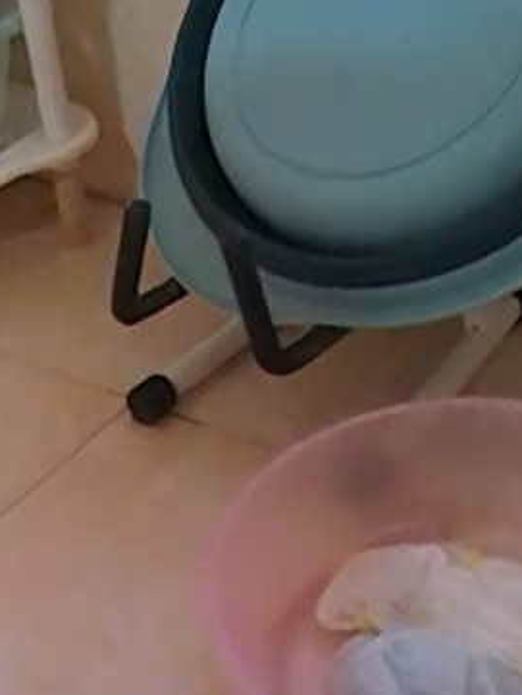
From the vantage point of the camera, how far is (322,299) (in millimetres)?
702

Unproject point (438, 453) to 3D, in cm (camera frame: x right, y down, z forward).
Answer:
(11.5, 6.9, 69.6)

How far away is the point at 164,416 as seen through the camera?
0.872 metres

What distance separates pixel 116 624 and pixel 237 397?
0.759ft

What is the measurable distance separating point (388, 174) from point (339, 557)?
0.244 metres

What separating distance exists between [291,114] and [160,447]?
271 mm

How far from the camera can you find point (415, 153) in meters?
0.688

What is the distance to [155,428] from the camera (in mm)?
857

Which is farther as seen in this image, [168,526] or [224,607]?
[168,526]

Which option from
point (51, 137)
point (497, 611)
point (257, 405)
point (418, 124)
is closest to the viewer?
point (497, 611)

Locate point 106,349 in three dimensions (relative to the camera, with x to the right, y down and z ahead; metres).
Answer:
(-0.153, 0.003, 1.088)

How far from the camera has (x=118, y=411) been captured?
875 millimetres

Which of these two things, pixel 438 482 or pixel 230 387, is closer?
pixel 438 482

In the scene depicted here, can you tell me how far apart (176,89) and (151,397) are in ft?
0.764

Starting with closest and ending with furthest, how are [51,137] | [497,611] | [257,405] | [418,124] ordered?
[497,611] < [418,124] < [257,405] < [51,137]

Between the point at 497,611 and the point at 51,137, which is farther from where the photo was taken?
the point at 51,137

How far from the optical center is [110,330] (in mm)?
1095

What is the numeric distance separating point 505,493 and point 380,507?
8.2cm

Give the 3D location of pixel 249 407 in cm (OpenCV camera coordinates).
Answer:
(-0.9, 4.6, 83.5)

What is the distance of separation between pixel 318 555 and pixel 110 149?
0.605 m

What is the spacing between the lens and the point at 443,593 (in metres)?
0.625

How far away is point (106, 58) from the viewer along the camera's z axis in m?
1.086

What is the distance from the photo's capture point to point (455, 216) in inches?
26.83
